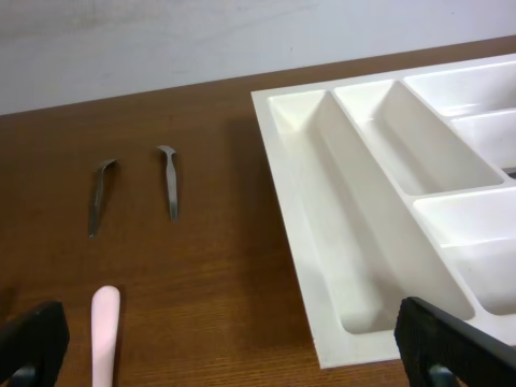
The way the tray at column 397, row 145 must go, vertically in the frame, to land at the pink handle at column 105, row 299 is down.
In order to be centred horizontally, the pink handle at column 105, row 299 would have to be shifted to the right.
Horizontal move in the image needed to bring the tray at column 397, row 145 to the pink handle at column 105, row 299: left.
